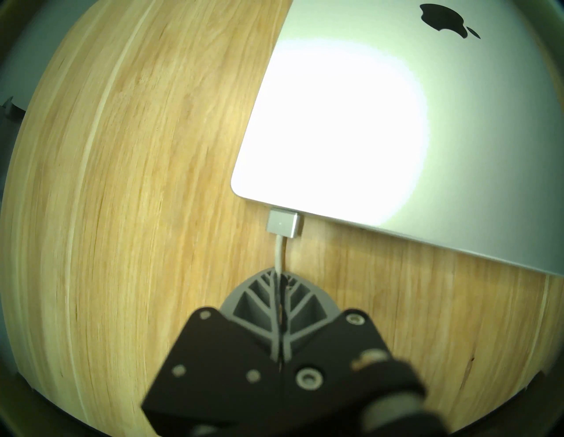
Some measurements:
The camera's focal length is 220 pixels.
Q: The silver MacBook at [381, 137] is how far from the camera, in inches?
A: 4.1 in.
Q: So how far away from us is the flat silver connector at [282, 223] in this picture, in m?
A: 0.113 m.
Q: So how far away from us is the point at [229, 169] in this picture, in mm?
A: 136 mm.
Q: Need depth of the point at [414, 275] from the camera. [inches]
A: 4.2 in.
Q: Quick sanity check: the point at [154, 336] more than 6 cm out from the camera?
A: Yes.
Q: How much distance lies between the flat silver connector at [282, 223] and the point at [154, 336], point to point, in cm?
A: 11.8 cm.
